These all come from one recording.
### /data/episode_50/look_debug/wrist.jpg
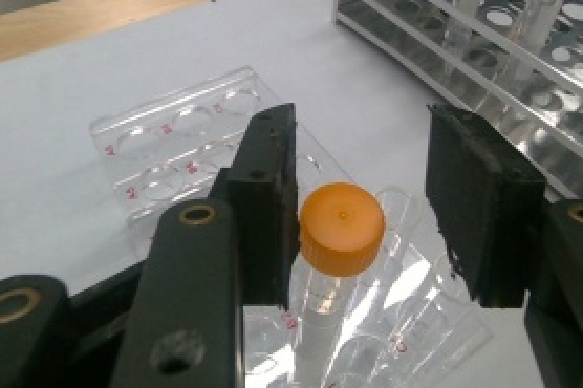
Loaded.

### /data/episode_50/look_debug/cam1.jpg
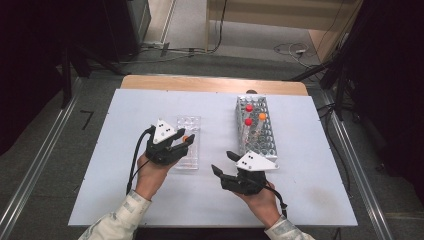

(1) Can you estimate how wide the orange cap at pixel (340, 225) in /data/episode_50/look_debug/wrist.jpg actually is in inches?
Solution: 0.8
